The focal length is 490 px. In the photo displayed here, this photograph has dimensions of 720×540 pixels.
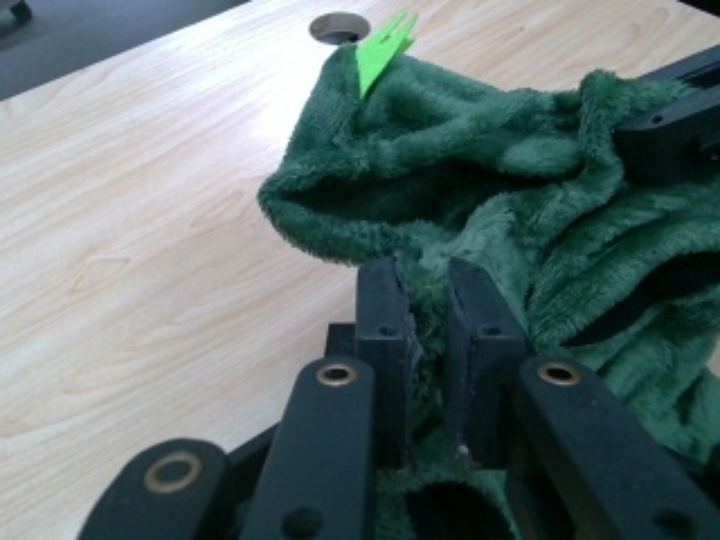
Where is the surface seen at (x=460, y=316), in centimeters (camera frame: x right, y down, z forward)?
(1.7, 0.8, 8.4)

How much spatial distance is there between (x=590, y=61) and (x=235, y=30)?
277 millimetres

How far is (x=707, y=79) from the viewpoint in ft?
0.45

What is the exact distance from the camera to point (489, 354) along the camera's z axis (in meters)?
0.08

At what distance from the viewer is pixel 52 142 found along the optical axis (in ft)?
1.05

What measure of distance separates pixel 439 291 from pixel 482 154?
0.159 feet

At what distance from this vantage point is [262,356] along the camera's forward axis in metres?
0.23

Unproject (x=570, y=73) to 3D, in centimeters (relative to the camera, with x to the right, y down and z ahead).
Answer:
(15.5, -14.5, 35.5)

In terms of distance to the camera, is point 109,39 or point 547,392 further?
point 109,39

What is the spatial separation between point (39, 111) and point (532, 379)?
15.10 inches

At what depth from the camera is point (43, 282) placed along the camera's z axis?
25.8 centimetres

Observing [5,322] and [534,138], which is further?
[5,322]

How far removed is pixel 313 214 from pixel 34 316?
0.20 m

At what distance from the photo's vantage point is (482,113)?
0.402 ft

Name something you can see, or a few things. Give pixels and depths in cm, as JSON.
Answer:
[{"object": "small round grommet", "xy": [338, 25], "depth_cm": 39.6}, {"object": "bright green tag", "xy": [381, 46], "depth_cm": 14.2}, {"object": "green fleece cloth", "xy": [520, 212], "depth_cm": 12.4}]

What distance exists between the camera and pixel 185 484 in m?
0.06

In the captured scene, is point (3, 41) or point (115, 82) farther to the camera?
point (3, 41)

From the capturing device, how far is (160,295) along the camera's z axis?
0.25 meters
